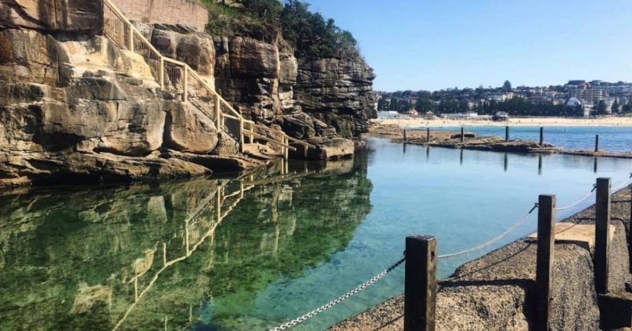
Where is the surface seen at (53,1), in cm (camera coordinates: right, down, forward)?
(-842, -525, 1557)

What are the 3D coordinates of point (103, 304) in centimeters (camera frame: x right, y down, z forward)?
(-283, 185, 647)

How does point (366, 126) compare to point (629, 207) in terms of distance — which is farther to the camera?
point (366, 126)

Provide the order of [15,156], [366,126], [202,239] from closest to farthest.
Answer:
[202,239]
[15,156]
[366,126]

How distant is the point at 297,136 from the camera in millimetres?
31047

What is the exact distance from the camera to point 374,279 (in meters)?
3.89

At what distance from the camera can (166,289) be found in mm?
7094

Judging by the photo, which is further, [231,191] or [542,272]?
[231,191]

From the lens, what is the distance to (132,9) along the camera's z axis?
2281 cm

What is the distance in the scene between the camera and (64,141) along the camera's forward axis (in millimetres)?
16312

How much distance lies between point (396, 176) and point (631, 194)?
10.5 m

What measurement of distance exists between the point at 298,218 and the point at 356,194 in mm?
4237

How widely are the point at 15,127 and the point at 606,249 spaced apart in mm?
16109

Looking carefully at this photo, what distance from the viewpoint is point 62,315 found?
6.14m

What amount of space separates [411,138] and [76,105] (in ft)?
113

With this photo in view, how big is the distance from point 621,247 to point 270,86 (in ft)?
72.6

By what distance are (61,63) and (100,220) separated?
22.9 feet

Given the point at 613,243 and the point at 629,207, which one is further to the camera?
the point at 629,207

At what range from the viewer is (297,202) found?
1450 cm

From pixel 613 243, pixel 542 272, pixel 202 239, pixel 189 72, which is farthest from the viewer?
pixel 189 72

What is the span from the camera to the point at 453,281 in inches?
227

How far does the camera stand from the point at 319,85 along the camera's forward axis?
1431 inches

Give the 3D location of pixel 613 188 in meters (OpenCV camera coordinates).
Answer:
(10.32, 0.80, 16.86)
